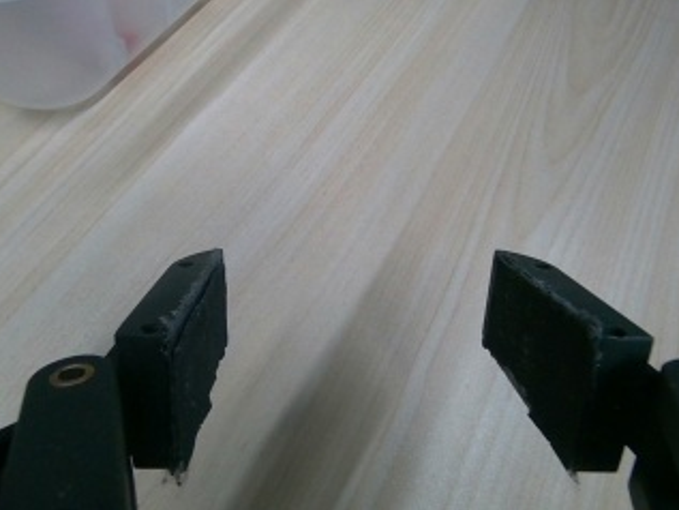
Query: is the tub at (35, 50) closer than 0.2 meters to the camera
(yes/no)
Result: yes
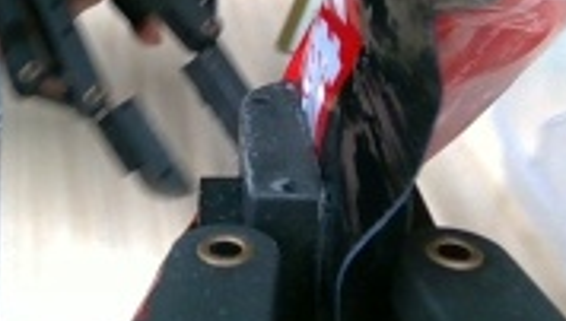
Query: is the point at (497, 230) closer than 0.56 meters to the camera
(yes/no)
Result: yes
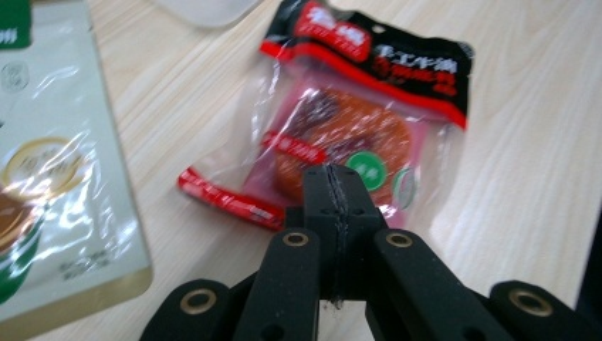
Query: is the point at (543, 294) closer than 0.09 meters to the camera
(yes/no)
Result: yes
